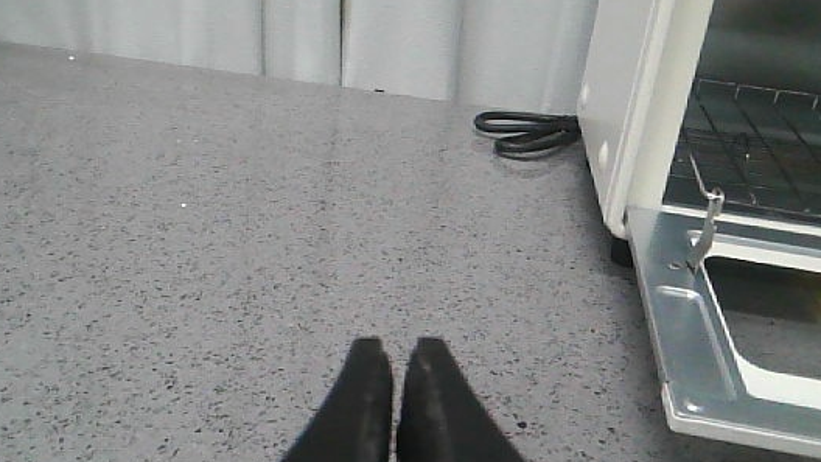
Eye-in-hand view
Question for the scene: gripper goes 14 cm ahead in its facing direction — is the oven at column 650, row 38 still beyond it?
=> yes
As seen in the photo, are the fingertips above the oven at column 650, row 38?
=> no
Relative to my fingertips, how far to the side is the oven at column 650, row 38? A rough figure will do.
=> 5 in to the right
